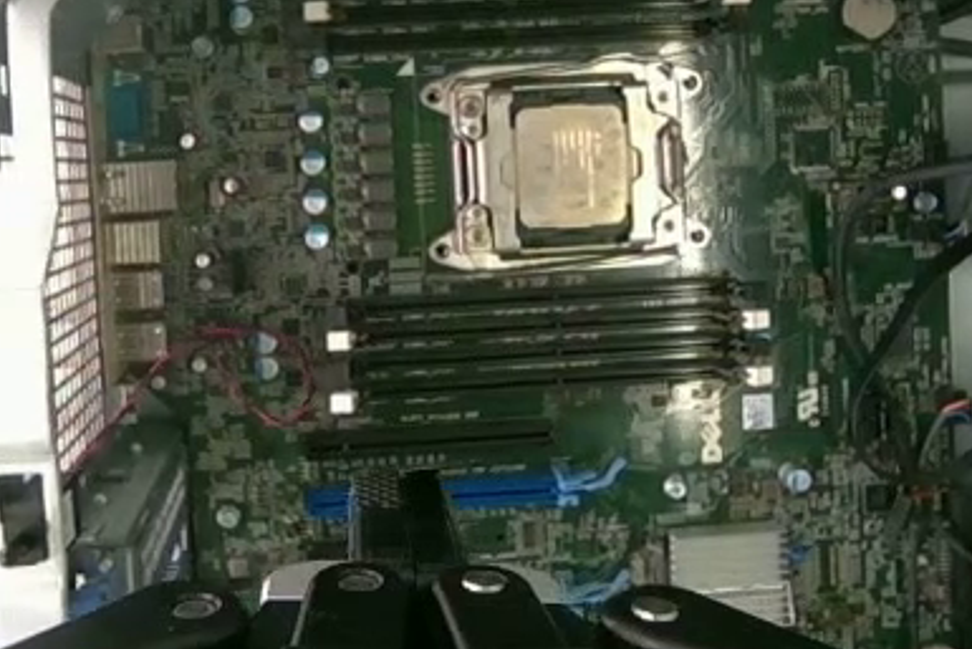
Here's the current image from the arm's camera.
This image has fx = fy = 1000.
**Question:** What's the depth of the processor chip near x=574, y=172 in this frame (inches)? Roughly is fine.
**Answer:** 14 inches from the camera.

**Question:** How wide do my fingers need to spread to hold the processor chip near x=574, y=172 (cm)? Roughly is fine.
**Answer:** That'd be about 4 centimeters.

